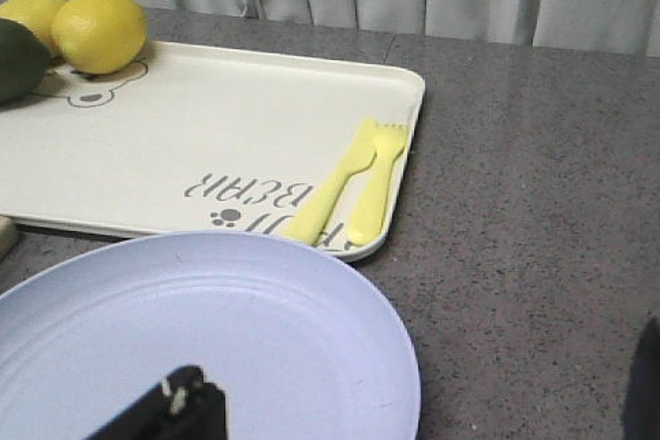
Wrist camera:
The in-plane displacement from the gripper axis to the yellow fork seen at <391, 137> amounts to 1.8 cm to the left and 4.6 cm down.
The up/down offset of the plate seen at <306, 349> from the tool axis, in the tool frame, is 11.5 cm down.
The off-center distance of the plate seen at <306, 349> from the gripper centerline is 5.7 cm to the left.
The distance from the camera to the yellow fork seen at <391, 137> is 51.2 cm.
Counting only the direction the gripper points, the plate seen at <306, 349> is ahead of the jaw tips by 21.0 cm.
